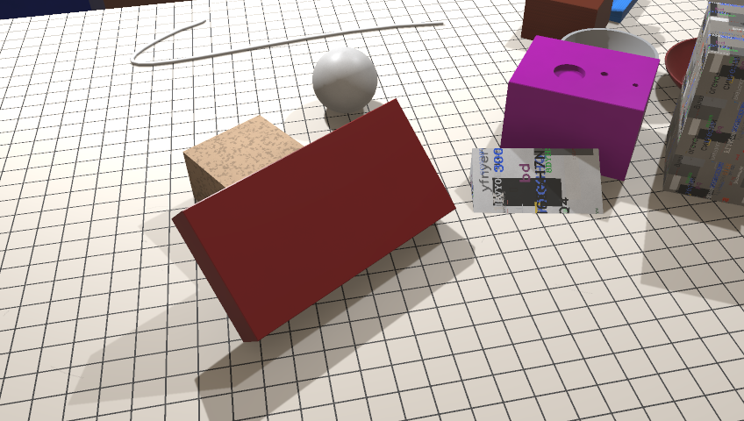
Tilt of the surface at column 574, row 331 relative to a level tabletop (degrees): 0 degrees
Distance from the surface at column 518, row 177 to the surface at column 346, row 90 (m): 0.162 m
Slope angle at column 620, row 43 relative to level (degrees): 70 degrees
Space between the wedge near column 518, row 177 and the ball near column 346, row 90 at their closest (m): 0.112 m
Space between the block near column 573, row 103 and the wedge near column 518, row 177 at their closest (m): 0.004 m
